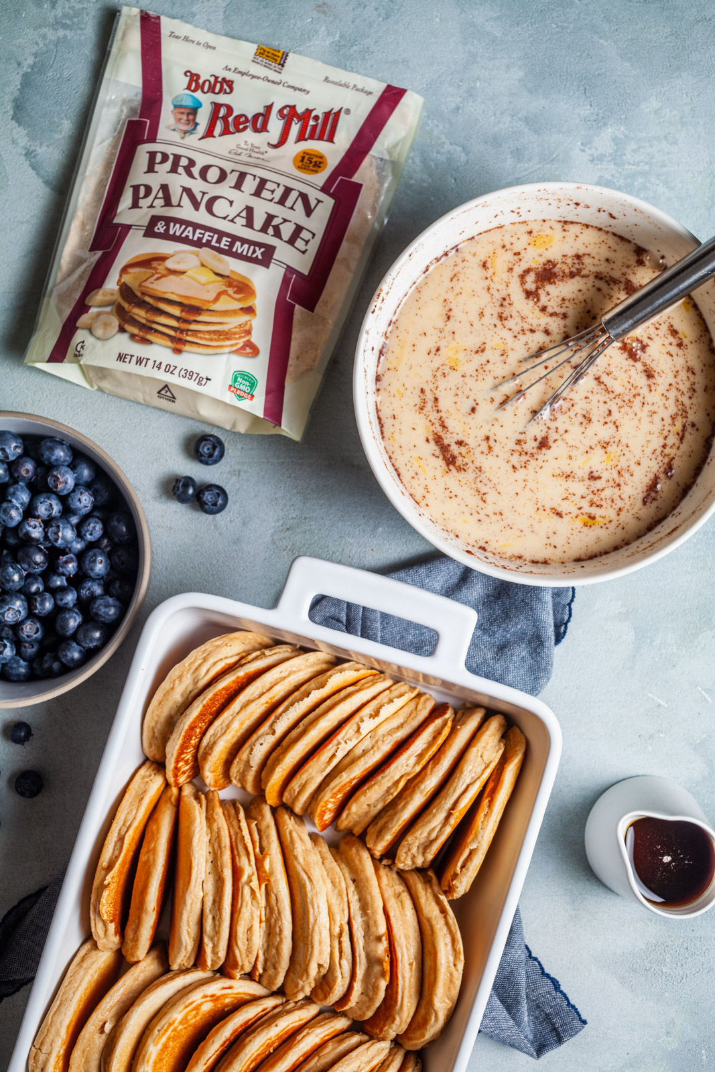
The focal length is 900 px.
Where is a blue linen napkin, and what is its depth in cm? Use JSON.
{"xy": [529, 671], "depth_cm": 56.1}
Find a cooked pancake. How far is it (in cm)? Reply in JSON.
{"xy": [123, 857], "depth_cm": 48.5}
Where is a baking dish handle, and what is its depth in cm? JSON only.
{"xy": [380, 600], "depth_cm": 49.0}
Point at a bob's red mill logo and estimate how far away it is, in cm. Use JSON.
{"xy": [263, 118], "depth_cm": 56.1}
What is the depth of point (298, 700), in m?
0.493
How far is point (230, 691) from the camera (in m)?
0.500
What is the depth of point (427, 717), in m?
0.503
